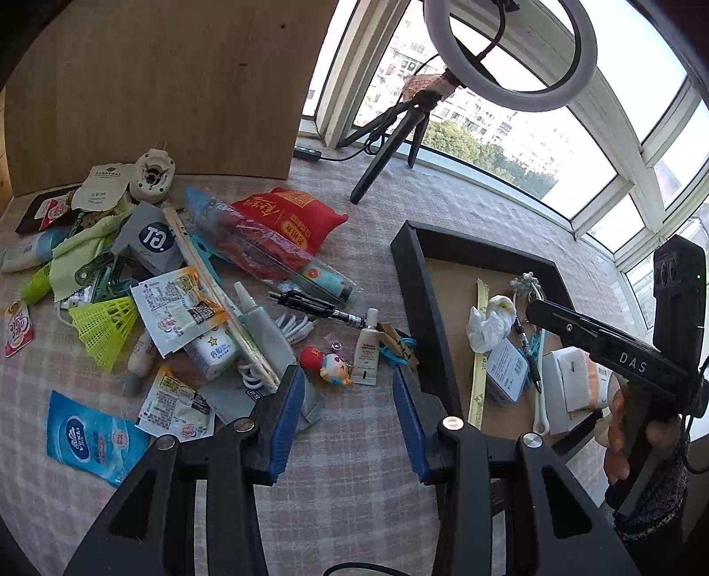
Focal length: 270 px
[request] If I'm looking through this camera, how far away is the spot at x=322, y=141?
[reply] The spot at x=322, y=141 sits about 16.1 in away.
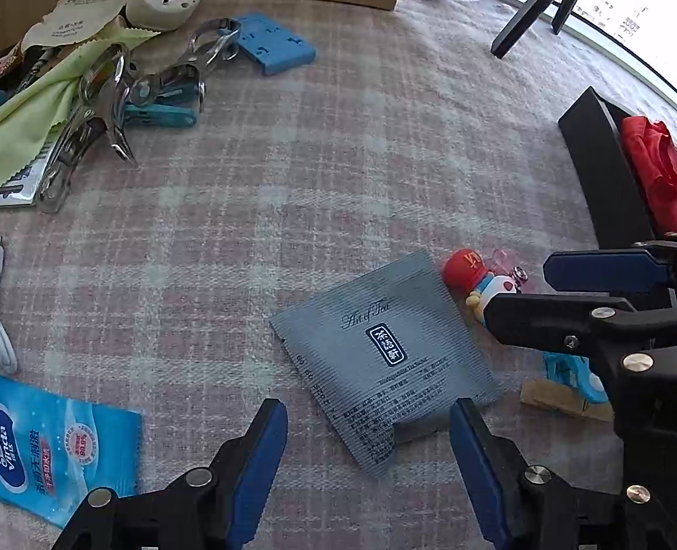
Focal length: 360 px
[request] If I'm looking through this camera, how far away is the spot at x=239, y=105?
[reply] The spot at x=239, y=105 sits about 7.0 in away.
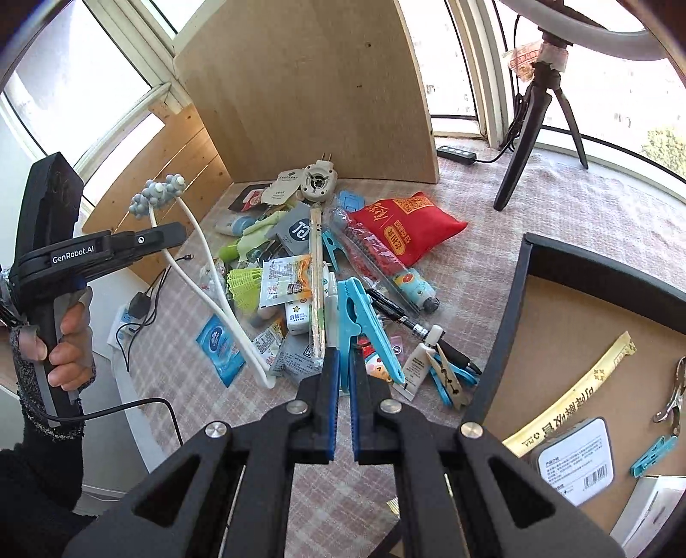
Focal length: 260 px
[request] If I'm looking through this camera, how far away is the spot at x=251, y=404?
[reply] The spot at x=251, y=404 sits about 10.9 in away.
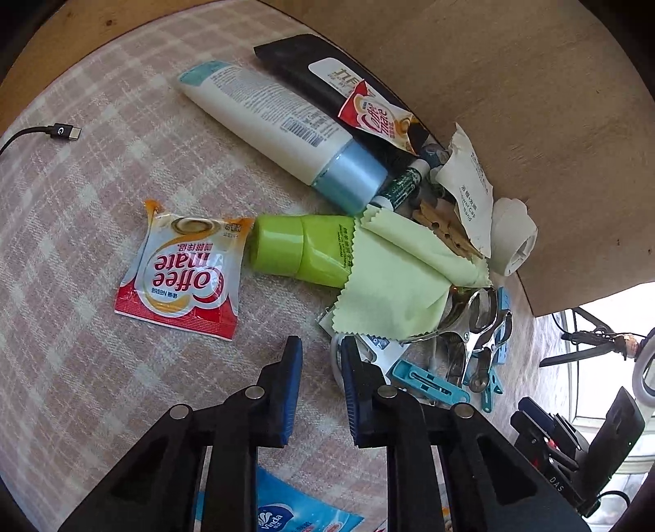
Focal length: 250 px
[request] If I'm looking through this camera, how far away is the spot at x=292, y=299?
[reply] The spot at x=292, y=299 sits about 4.5 in away.
